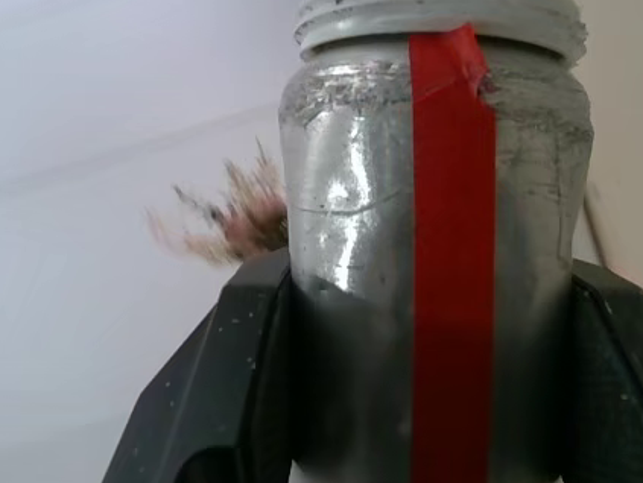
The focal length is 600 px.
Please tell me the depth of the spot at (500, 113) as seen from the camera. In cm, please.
6.8 cm
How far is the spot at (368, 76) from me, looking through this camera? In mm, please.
71 mm
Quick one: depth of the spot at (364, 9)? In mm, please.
72 mm
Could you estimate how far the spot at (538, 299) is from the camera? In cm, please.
7.1 cm
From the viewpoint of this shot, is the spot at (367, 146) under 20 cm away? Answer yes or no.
Yes
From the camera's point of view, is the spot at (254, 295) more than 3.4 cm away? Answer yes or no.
Yes
